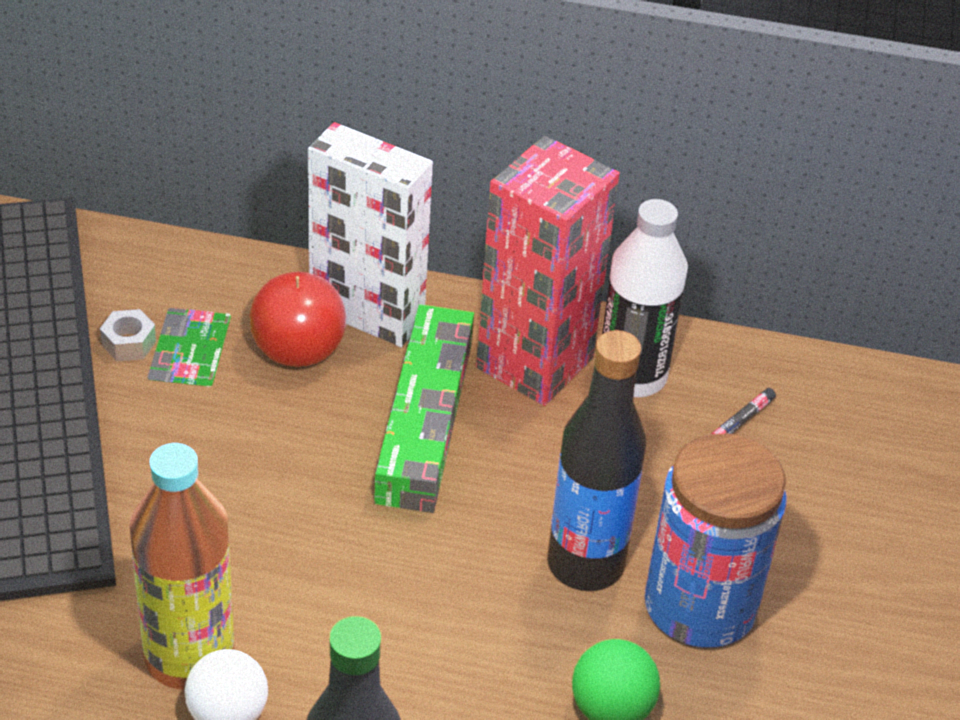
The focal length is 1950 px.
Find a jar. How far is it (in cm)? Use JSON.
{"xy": [715, 539], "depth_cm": 134.4}
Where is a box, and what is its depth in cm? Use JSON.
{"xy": [545, 268], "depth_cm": 150.2}
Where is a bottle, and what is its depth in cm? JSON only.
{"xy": [180, 568], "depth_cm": 128.8}
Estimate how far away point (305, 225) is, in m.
2.093
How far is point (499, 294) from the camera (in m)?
1.553
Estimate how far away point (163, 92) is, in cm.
200.2
